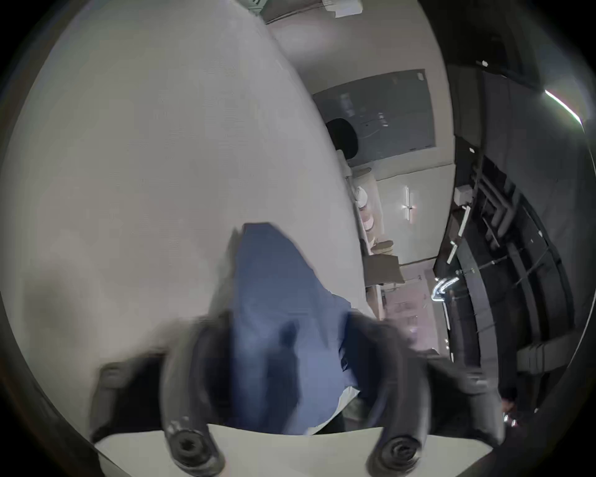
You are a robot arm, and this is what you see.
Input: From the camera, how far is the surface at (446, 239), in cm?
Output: approx. 417.8 cm
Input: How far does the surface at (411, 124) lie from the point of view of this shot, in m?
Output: approx. 2.142 m
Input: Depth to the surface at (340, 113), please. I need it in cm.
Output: approx. 225.6 cm
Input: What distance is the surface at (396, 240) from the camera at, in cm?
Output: approx. 439.4 cm
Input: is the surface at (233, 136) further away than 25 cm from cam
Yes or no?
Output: no
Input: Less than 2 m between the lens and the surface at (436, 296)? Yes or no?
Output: no
